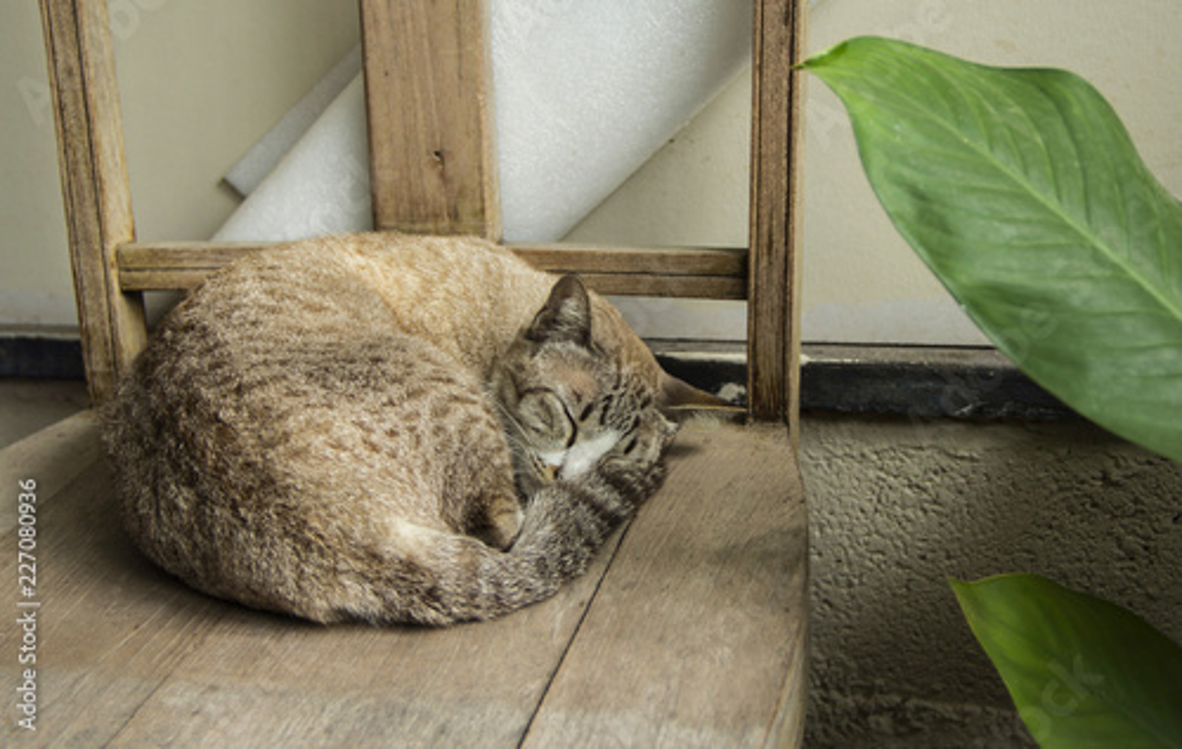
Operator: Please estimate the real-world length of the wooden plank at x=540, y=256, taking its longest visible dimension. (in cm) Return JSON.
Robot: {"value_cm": 38.7}
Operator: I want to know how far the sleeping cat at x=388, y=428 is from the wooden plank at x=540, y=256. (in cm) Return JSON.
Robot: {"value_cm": 21.4}
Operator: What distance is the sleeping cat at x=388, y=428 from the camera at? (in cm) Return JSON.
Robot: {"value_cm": 84.0}
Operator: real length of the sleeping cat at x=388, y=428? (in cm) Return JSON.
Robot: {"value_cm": 32.3}
